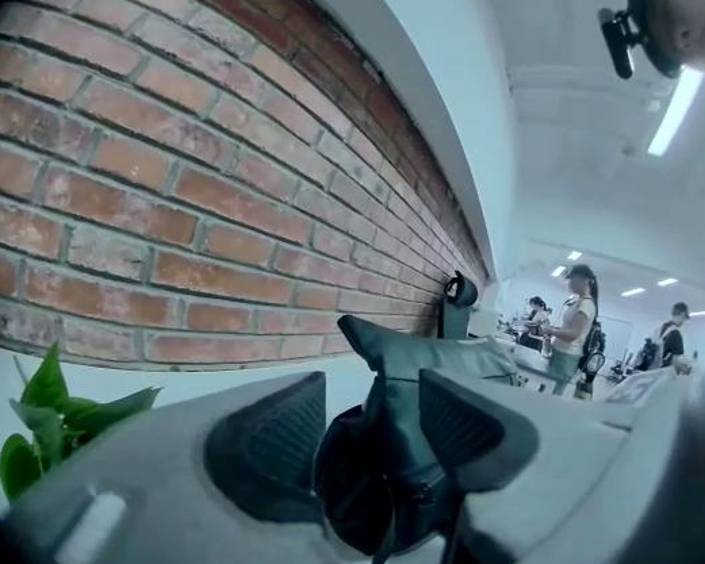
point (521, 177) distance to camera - 2088 millimeters
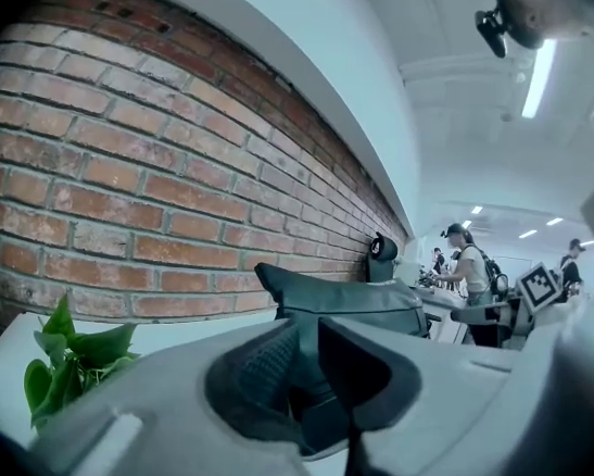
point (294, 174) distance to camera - 491 millimeters
